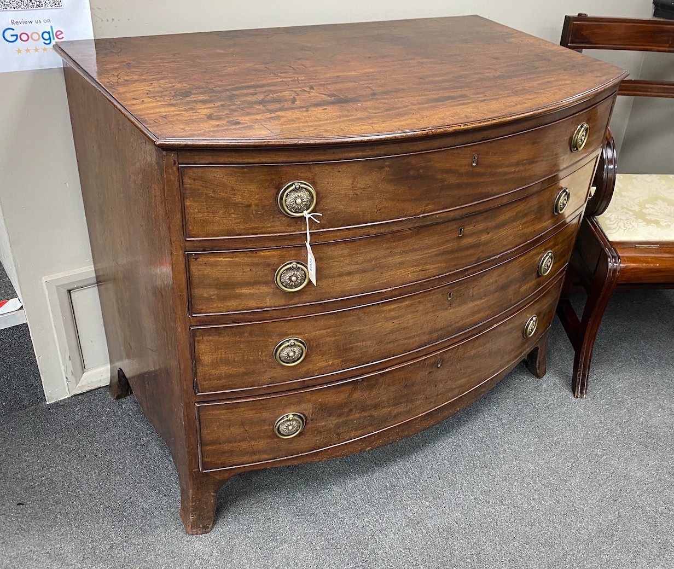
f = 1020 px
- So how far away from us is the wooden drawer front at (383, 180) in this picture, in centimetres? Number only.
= 184.8
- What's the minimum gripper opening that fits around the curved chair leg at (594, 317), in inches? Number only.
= 1.8
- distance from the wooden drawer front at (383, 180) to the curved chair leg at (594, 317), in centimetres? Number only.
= 98.2
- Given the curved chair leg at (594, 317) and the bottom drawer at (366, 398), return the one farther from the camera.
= curved chair leg
